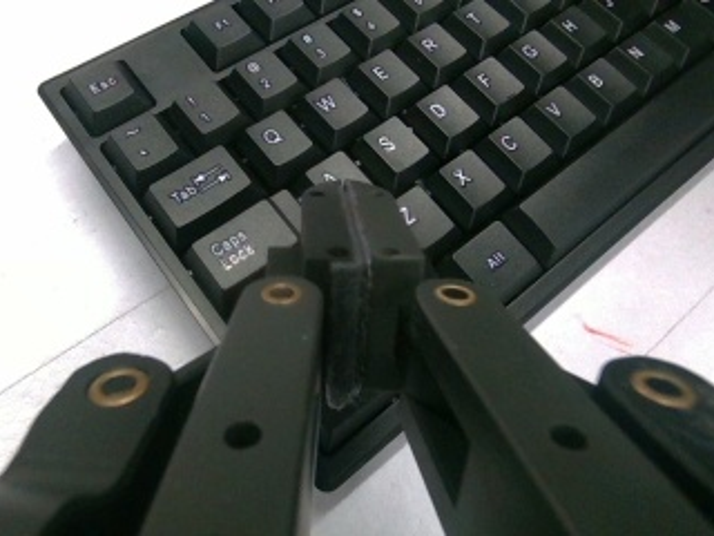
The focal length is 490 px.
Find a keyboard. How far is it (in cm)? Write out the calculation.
Location: (460, 123)
Edges: (90, 169), (697, 169)
Size in pixels = 697 - 90 = 607 px
True size ≈ 16.6 cm
Depth = focal length × true size / size in pixels = 490 × 16.6 / 607 = 13.4 cm
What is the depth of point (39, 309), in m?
0.124
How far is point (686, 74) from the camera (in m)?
0.145
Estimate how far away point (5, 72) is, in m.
0.152
